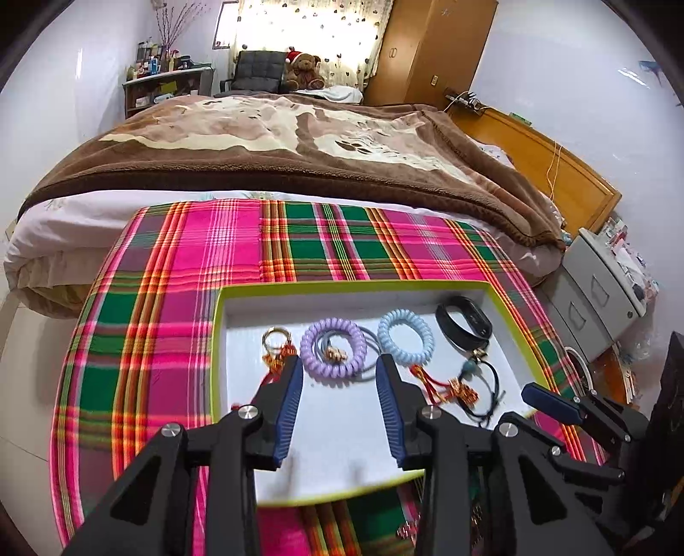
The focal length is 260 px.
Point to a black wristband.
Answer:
[463,326]

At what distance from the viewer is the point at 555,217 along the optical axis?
71.8 centimetres

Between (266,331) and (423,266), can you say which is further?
(423,266)

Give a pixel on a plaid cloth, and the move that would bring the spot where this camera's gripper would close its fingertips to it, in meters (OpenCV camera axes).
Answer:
(171, 265), offset (-0.166, -0.064, 0.093)

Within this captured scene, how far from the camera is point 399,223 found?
0.357 meters

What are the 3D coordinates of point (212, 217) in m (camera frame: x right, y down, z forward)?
(-0.150, -0.093, 0.281)

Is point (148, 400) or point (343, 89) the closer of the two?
point (148, 400)

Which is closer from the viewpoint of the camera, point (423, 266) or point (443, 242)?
point (423, 266)

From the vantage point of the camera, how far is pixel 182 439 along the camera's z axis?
61 millimetres

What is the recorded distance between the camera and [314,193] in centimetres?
44.9

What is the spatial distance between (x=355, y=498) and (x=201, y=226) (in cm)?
30.1

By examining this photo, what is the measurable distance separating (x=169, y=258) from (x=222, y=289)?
0.105m

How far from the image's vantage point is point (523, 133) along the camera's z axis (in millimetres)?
1055

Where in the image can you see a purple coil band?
[333,347]

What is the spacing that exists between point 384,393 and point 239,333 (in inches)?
5.31

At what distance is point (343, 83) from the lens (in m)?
1.860

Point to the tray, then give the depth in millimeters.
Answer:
[222,325], 181 millimeters

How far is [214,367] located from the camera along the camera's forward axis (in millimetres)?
145

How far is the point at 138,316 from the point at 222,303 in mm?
87

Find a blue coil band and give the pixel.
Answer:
(405, 338)

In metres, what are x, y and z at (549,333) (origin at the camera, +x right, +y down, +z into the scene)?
(0.303, 0.056, 0.285)

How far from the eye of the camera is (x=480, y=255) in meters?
0.360
